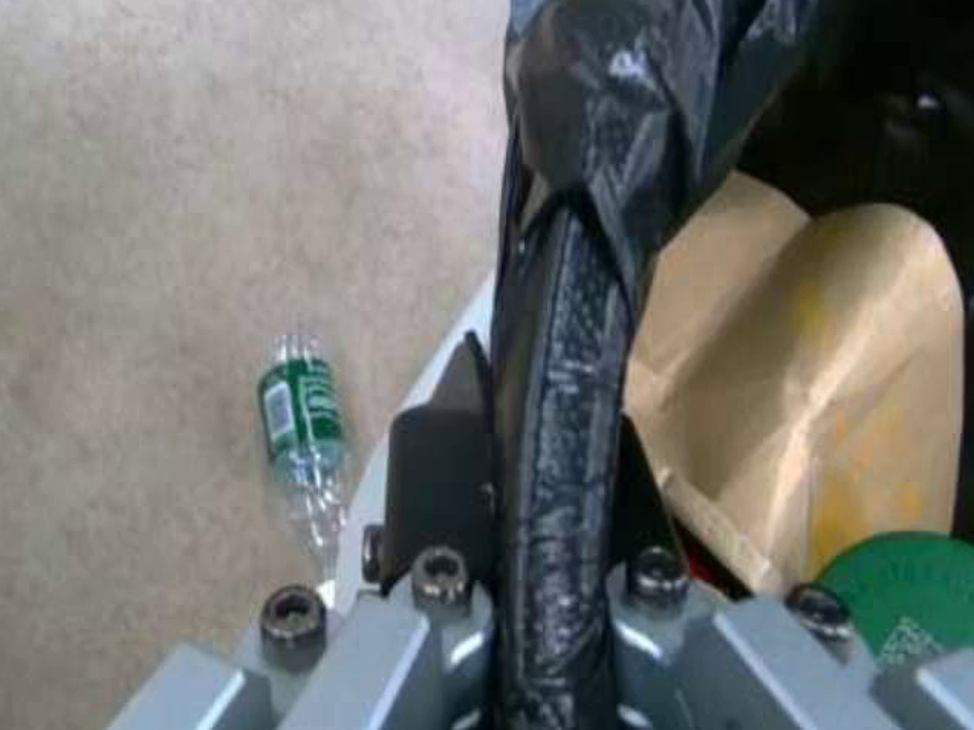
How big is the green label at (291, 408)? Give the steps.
Actual size ≈ 5.8 cm
Opposite edges: (262, 414), (337, 399)
Apparent size = √((337 - 262)² + (414 - 399)²) = 76 px
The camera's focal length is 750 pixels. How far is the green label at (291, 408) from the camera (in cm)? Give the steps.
Distance = focal length × actual size / apparent size = 750 × 5.8 / 76 = 57.2 cm
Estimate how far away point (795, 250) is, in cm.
16.6
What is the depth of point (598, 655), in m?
0.086
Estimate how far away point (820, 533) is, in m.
0.151
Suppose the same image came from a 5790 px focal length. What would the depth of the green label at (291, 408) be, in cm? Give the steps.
Distance = focal length × actual size / apparent size = 5790 × 5.8 / 76 = 441.9 cm
